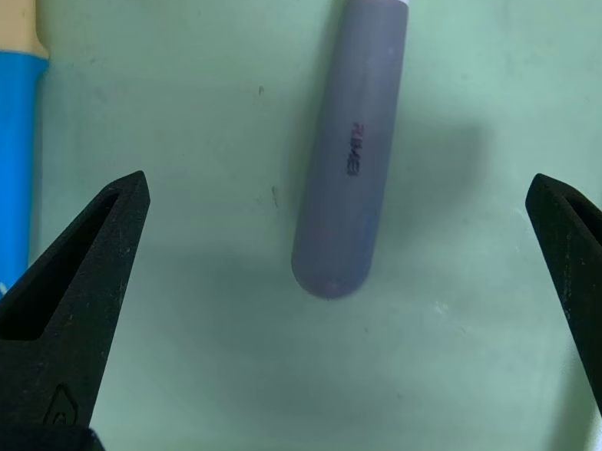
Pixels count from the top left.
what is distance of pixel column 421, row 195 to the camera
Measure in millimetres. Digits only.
159
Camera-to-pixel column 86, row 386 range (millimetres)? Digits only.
89
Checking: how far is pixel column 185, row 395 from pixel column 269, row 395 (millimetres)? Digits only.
30
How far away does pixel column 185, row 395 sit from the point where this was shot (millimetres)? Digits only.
176
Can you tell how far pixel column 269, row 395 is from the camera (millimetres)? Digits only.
174
